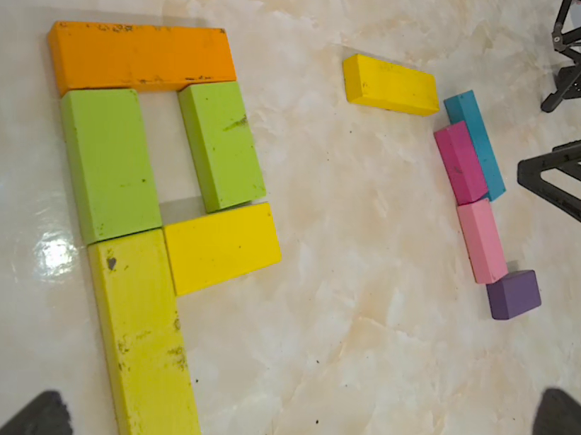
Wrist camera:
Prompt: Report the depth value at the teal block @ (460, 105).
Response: approx. 40.3 cm

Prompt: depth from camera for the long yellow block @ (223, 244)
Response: approx. 22.6 cm

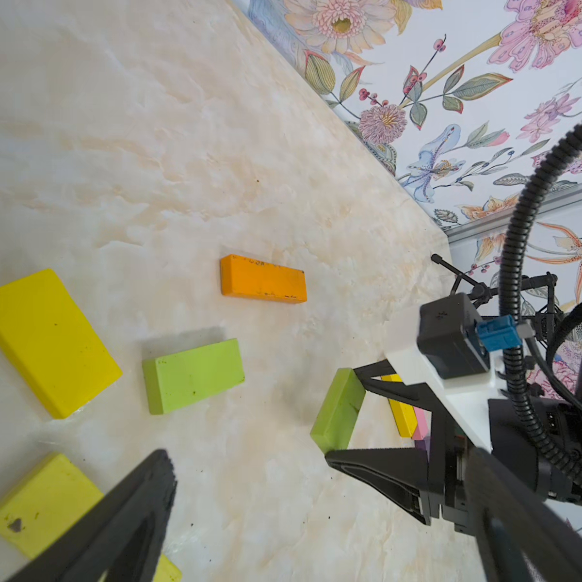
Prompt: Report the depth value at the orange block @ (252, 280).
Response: approx. 25.6 cm

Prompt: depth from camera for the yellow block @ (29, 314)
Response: approx. 14.5 cm

